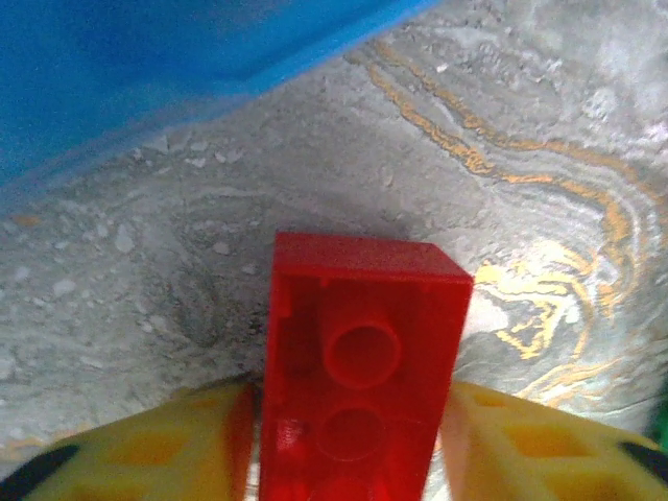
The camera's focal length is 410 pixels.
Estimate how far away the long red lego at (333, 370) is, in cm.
7.2
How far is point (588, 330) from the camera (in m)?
0.099
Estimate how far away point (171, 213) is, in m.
0.078
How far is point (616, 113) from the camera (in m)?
0.083
